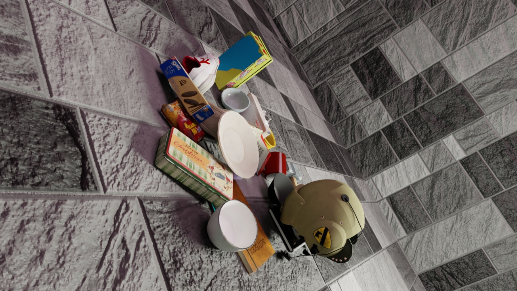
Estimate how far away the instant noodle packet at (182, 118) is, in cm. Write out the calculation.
Opposite edges: (167, 103), (198, 142)
Real size ~ 13.0 cm
Size in pixels = sqrt((198 - 167)**2 + (142 - 103)**2) = 50 px
Focal length ~ 370 px
Distance from the camera = focal length * real size / size in pixels = 370 * 13.0 / 50 = 96.2 cm
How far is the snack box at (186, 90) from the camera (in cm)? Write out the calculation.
Opposite edges: (166, 60), (206, 119)
Real size ~ 19.6 cm
Size in pixels = sqrt((206 - 166)**2 + (119 - 60)**2) = 71 px
Distance from the camera = focal length * real size / size in pixels = 370 * 19.6 / 71 = 102.1 cm
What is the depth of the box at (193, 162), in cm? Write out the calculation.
Opposite edges: (159, 142), (233, 196)
Real size ~ 21.7 cm
Size in pixels = sqrt((233 - 159)**2 + (196 - 142)**2) = 92 px
Distance from the camera = focal length * real size / size in pixels = 370 * 21.7 / 92 = 87.3 cm
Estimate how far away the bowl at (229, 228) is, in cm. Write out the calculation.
Opposite edges: (233, 199), (232, 252)
Real size ~ 11.9 cm
Size in pixels = sqrt((233 - 232)**2 + (252 - 199)**2) = 53 px
Distance from the camera = focal length * real size / size in pixels = 370 * 11.9 / 53 = 83.1 cm
